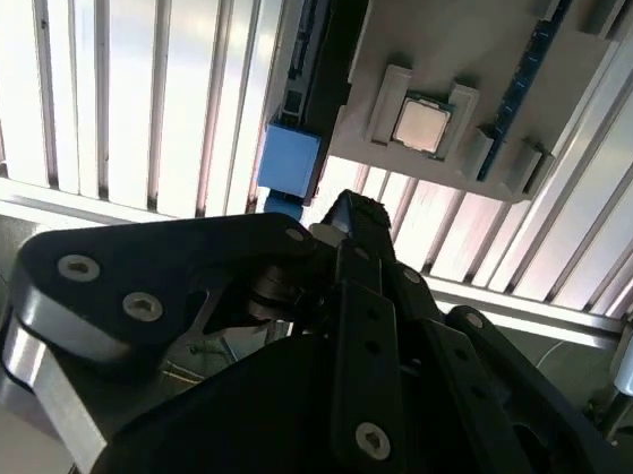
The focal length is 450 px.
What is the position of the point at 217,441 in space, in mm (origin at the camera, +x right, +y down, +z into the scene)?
(-14, 28, 62)

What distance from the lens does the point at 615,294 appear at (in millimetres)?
397

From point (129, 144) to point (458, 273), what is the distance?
0.960ft

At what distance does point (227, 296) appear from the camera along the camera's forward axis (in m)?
0.104

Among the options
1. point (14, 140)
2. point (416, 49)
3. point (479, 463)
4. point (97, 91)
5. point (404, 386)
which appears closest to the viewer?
point (479, 463)

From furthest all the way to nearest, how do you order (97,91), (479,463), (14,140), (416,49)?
(14,140)
(97,91)
(416,49)
(479,463)

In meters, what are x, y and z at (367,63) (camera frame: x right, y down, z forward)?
(0.034, -0.115, 0.299)

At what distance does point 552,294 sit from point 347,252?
0.360m

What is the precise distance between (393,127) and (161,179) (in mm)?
187

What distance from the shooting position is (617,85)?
0.307 m

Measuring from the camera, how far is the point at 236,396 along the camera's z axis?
0.069 m

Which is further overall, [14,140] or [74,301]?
[14,140]

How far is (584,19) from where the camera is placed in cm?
27.9

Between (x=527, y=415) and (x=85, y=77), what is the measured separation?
1.144 feet

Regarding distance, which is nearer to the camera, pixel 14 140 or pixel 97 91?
pixel 97 91

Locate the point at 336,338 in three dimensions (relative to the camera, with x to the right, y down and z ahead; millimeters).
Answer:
(4, 19, 82)

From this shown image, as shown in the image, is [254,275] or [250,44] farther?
[250,44]

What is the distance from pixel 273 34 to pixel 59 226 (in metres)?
0.246

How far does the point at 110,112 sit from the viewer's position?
1.113 feet

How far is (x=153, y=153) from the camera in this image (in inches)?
14.02

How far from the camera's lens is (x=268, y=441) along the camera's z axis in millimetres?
65

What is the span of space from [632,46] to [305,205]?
0.266 meters

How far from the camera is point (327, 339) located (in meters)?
0.089
